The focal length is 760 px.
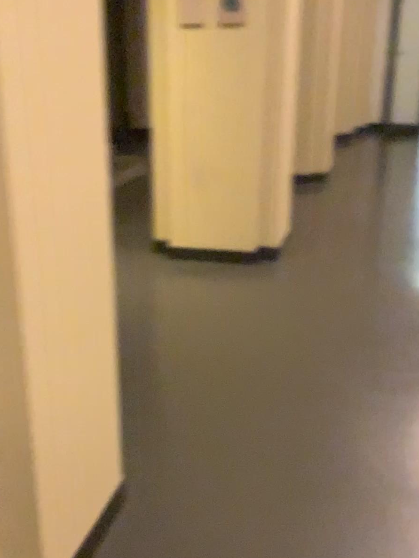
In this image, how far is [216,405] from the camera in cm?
299

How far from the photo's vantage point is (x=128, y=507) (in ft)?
7.62

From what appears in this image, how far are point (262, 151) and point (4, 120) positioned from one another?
319cm

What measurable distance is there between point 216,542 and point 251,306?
200cm

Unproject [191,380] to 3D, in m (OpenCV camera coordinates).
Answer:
(-0.08, 0.43, 3.20)

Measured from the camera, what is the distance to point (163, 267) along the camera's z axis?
4698mm

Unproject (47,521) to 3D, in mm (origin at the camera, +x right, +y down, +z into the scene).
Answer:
(-404, 604, 1860)

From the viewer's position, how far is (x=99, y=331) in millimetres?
2071

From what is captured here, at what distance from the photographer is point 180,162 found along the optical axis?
465cm

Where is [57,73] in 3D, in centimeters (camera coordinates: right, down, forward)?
(-36, -48, 183)

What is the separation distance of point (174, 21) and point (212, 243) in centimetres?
131

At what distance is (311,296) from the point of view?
13.9 feet

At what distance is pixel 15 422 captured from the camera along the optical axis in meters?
1.69

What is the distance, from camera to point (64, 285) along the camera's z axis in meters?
1.95

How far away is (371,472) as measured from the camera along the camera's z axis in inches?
99.9

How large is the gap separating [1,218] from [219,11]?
3153mm
